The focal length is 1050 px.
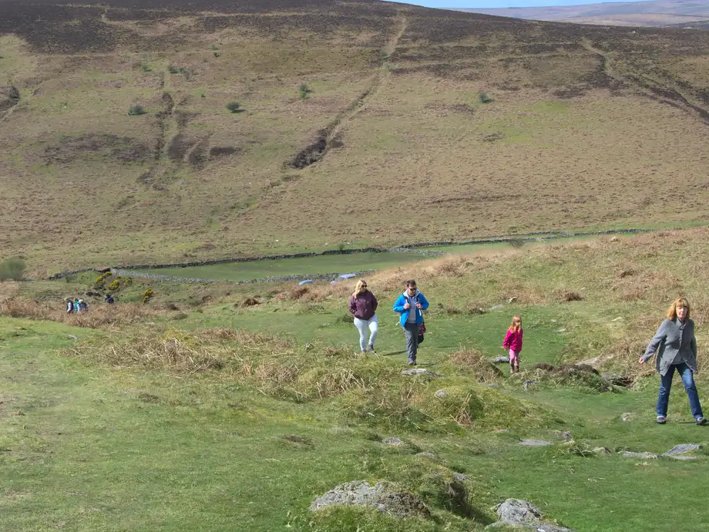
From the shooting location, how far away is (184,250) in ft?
231

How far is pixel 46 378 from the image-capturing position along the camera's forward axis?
62.5 feet

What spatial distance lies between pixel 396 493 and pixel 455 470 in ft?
10.8

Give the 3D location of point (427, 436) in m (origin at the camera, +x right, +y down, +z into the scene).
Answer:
(1.22, 2.84, 17.61)

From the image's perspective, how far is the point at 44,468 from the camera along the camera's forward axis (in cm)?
1329

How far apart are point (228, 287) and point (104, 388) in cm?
2947

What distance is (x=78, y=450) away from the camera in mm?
14193

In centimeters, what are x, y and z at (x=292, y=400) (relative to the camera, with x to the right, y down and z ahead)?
(-113, 245, 1924)

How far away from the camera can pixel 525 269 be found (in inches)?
1476

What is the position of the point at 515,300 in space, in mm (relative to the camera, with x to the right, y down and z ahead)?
(5001, 1061, 32376)

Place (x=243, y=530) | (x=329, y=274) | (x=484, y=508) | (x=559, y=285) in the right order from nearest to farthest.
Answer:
1. (x=243, y=530)
2. (x=484, y=508)
3. (x=559, y=285)
4. (x=329, y=274)

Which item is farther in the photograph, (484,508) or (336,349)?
(336,349)

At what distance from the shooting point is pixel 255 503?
12.4m

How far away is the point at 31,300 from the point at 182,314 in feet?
30.4

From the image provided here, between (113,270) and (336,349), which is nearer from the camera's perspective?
(336,349)

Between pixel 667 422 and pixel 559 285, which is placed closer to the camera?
pixel 667 422

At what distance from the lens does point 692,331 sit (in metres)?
18.6

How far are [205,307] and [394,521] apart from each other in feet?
96.2

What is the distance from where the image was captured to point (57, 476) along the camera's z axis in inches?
511

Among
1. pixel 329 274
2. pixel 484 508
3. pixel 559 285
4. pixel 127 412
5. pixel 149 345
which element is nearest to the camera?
pixel 484 508

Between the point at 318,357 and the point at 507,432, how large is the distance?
5.52 m

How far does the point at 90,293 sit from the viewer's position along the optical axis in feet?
159

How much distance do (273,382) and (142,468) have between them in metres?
6.66
